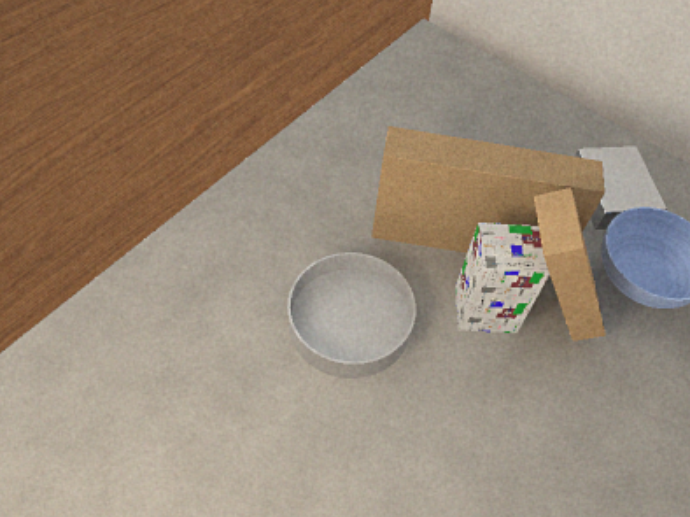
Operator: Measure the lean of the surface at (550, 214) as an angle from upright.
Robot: 63 deg.
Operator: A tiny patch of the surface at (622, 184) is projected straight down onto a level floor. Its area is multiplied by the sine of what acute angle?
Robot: 90 deg.
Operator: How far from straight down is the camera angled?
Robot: 34 deg.
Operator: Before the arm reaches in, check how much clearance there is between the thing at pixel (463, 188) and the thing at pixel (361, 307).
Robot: 0.046 m.
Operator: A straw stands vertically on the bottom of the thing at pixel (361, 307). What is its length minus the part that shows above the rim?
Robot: 0.028 m.
